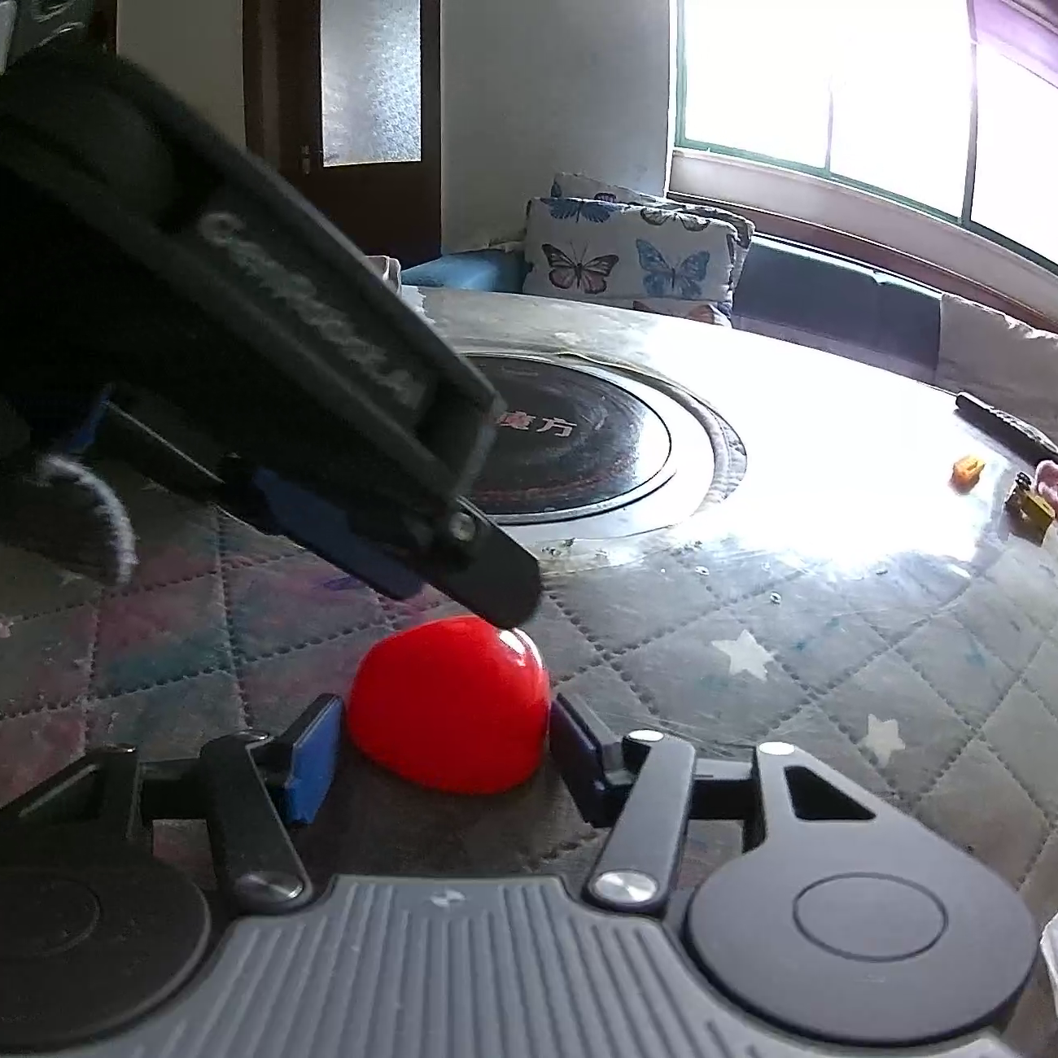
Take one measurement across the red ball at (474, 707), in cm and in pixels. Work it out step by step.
Real span ≈ 4.7 cm
Edge pixels: (353, 679), (547, 724)
Span in pixels = √((547 - 353)² + (724 - 679)²) = 199 px
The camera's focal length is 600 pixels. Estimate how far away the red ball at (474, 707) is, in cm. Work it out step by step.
Distance from the camera = focal length · real span / span in pixels = 600 · 4.7 / 199 = 14.2 cm
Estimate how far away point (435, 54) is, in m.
1.60
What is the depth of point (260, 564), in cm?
23.4
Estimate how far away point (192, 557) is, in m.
0.24
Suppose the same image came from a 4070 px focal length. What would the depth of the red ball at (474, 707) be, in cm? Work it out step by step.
Distance from the camera = focal length · real span / span in pixels = 4070 · 4.7 / 199 = 96.1 cm
